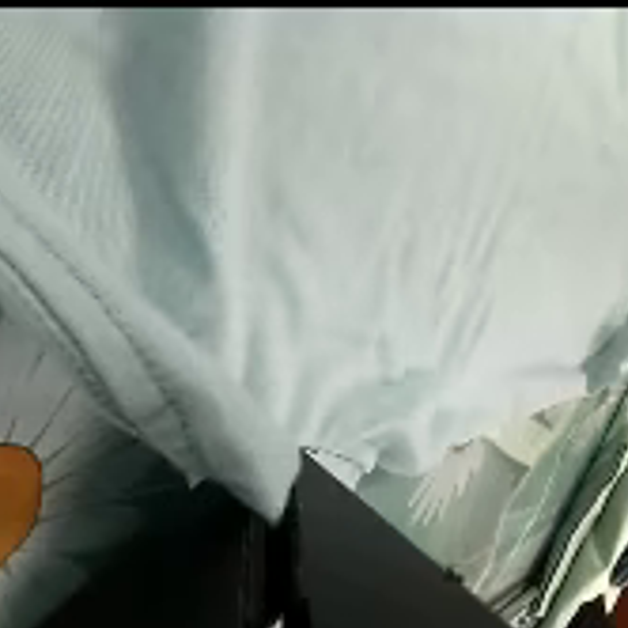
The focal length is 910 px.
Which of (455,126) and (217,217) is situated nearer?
(217,217)

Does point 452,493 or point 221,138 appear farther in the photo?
point 452,493

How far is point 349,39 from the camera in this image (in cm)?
23.4

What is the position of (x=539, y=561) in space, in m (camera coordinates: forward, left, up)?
(0.767, -0.190, -0.209)

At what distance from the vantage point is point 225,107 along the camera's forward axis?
0.199 meters

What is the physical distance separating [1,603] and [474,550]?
1.352 feet

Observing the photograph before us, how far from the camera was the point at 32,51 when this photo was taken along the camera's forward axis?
15.8 cm

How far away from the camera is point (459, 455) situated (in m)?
0.467

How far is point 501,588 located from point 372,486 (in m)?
0.353

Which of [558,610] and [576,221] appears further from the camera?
[558,610]

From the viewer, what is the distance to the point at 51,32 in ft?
0.524

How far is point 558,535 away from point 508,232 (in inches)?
19.16

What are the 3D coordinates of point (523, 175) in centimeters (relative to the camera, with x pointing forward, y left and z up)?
(36.7, -8.4, 5.5)

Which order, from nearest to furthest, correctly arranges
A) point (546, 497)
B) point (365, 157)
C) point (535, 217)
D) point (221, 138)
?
point (221, 138) → point (365, 157) → point (535, 217) → point (546, 497)

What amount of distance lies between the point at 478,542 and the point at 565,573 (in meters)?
0.263

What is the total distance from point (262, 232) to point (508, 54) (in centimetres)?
12.9

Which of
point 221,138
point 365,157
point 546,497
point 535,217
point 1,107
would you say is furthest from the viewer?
point 546,497

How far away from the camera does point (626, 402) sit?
801 millimetres

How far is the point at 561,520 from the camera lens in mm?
776

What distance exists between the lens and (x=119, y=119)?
0.180 m

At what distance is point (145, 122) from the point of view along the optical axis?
0.608ft

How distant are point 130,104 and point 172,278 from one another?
0.145 feet

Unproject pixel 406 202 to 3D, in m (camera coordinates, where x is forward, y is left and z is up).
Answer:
(0.293, -0.030, 0.036)
